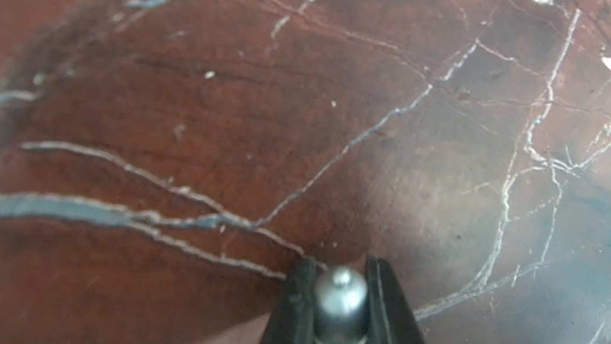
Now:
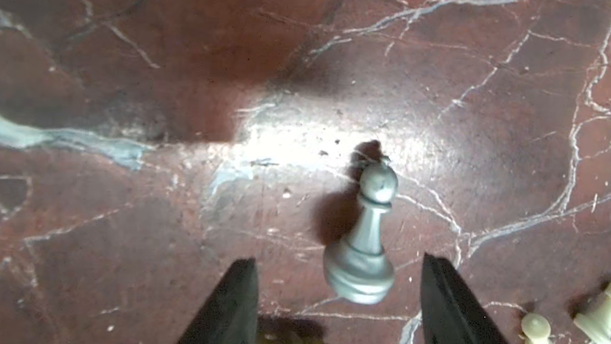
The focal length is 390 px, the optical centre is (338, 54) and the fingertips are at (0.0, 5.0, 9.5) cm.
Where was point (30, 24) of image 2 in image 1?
out of view
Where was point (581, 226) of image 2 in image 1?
[498, 305]
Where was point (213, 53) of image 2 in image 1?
out of view
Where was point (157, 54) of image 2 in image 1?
out of view
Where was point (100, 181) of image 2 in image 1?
out of view
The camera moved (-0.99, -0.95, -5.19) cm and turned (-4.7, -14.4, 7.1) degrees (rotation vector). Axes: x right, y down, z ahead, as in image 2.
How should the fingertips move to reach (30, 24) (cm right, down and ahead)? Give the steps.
Match in image 1: out of view, so can't triangulate
Depth ≈ 9.9 cm
Right of the camera = (x - centre x) × depth / focal length = (30 - 338) × 9.9 / 390 = -7.8 cm
Down from the camera = (y - centre y) × depth / focal length = (24 - 54) × 9.9 / 390 = -0.8 cm
Offset = (right, down, depth) - fingertips = (-7.8, -0.8, 9.9) - (0.0, 5.0, 9.5) = (-7.8, -5.8, 0.4) cm
If I closed now, would that point be between the fingertips? no
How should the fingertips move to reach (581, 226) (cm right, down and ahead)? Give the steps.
Match in image 1: (498, 305)
Lens distortion: small
With the camera's turn undone = (498, 305) rotated by (4.7, 14.4, -7.1) degrees = (650, 267)
Disparity in x = 650 - 581 = 69 px
Pixels from centre = 650 - 338 = 312 px
Depth = (focal length × move right - pixels from centre × move ahead) / disparity = (390 × (-0.99) - 312 × (-5.19)) / 69 = (-386.1 - (-1619.28)) / 69 = 1233.18 / 69 = 17.9 cm
Right of the camera ≈ 11.2 cm
Down from the camera ≈ 7.4 cm
Offset = (right, down, depth) - fingertips = (11.2, 7.4, 17.9) - (0.0, 5.0, 9.5) = (11.2, 2.4, 8.4) cm
If I closed now, would that point be between the fingertips? no
